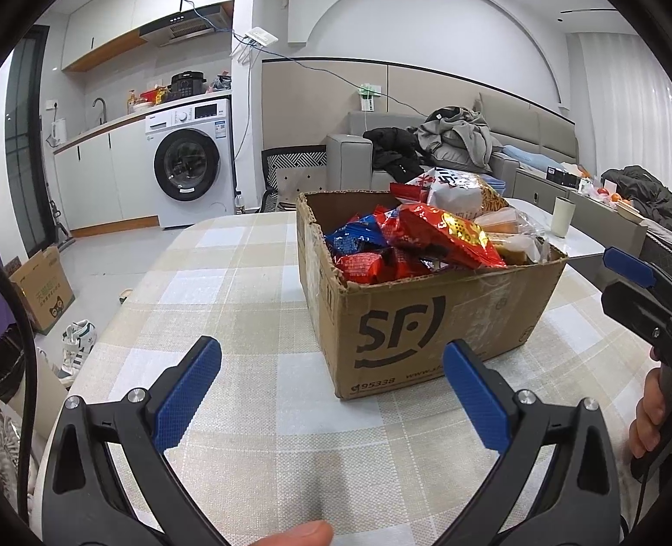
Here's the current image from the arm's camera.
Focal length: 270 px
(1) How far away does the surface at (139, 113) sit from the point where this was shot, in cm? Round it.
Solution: Roughly 167 cm from the viewpoint.
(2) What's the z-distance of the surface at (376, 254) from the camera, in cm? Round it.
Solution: The camera is 22 cm from the surface at (376, 254).
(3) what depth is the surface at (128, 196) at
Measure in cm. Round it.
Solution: Maybe 211 cm.
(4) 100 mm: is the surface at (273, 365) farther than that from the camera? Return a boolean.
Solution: True
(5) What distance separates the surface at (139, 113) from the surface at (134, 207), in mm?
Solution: My estimate is 1010 mm.
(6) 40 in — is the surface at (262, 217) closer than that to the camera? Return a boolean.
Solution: True
